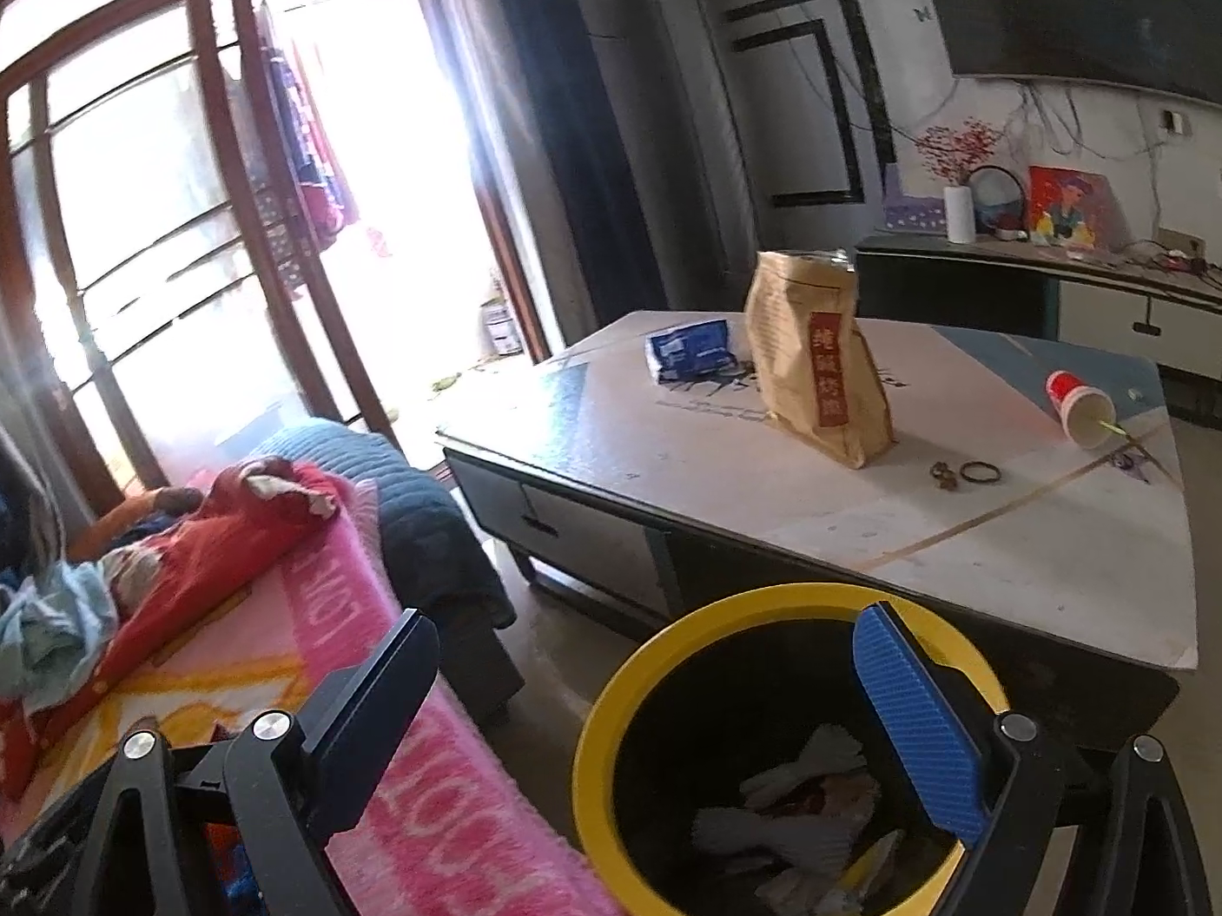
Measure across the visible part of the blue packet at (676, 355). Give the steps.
True size ≈ 15.5 cm
Opposite edges: (647, 361), (729, 345)
Size in the image = √((729 - 647)² + (361 - 345)²) = 84 px
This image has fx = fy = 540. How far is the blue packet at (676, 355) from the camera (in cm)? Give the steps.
Distance from the camera = focal length × true size / size in the image = 540 × 15.5 / 84 = 99.6 cm
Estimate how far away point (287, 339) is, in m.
1.38
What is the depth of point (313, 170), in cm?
156.3
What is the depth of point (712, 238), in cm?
201.6
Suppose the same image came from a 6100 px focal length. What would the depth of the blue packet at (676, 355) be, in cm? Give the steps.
Distance from the camera = focal length × true size / size in the image = 6100 × 15.5 / 84 = 1125.6 cm
